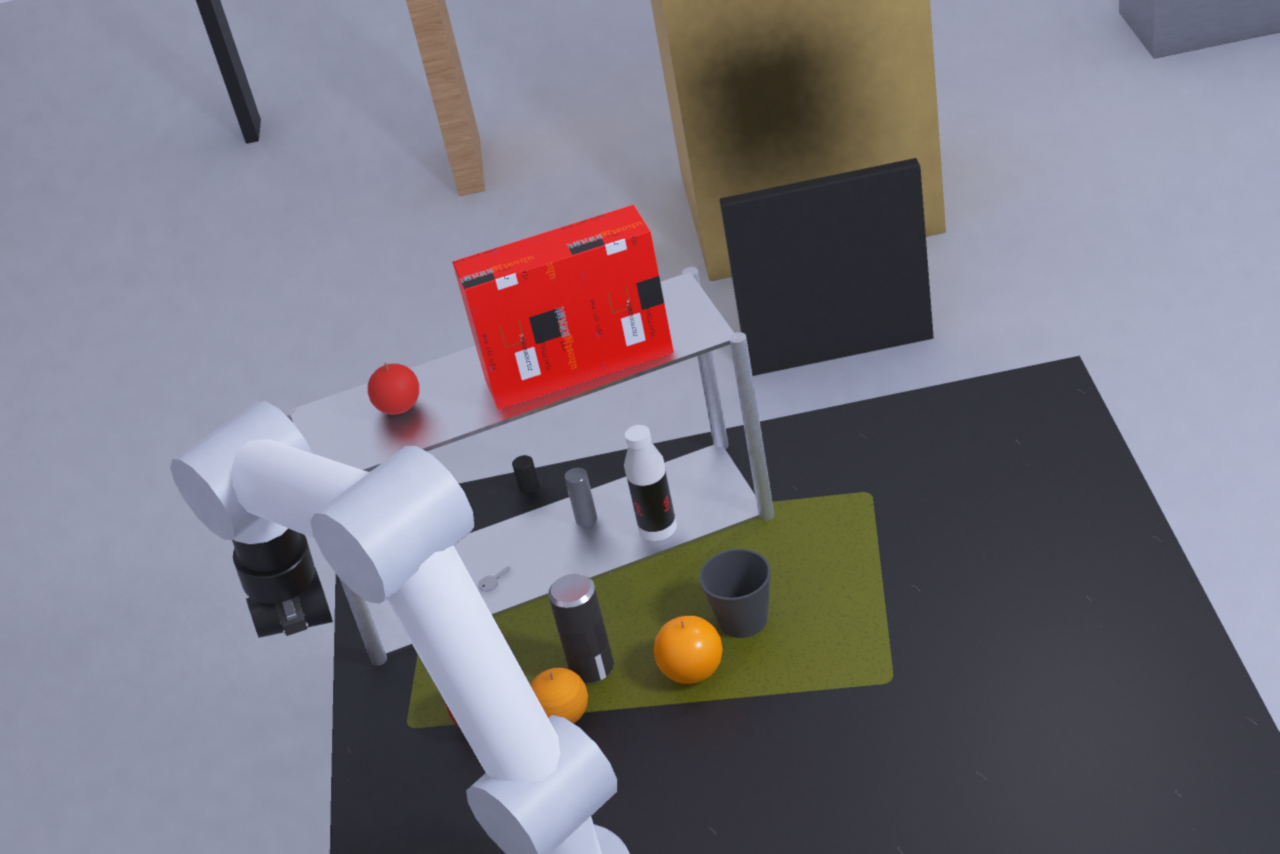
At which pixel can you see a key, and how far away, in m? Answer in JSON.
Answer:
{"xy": [491, 580], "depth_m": 2.226}

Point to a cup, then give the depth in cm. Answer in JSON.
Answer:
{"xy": [738, 591], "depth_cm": 212.7}

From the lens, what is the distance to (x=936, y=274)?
4.17 m

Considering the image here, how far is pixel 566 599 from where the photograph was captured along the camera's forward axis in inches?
78.69

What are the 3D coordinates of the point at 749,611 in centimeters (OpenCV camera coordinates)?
(12.6, 21.2, 205.8)

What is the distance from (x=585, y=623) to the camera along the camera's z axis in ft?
6.61

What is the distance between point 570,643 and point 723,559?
0.687 ft

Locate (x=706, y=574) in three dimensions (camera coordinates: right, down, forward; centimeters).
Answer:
(7.7, 17.2, 208.9)

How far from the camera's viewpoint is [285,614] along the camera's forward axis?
1.92m

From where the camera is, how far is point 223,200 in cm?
499.5

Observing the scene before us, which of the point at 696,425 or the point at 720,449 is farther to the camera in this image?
the point at 696,425

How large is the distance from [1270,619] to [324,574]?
185.4 centimetres

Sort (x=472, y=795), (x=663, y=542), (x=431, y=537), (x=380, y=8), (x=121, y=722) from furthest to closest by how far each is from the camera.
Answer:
(x=380, y=8), (x=121, y=722), (x=663, y=542), (x=472, y=795), (x=431, y=537)

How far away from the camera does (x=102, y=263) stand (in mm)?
4840

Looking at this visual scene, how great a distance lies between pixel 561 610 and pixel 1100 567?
630 millimetres

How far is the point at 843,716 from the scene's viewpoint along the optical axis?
1978mm

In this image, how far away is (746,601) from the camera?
2.04 metres

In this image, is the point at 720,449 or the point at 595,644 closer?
the point at 595,644

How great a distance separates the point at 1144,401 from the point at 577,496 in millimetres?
1852
